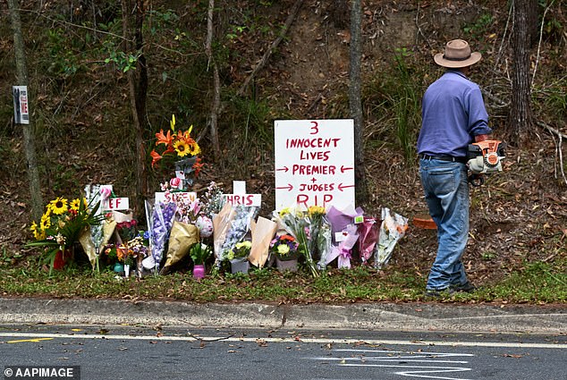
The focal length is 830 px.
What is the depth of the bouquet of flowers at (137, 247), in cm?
802.3
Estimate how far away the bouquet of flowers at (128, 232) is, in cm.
833.6
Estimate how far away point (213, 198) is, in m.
8.320
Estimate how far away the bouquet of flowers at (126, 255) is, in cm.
796.9
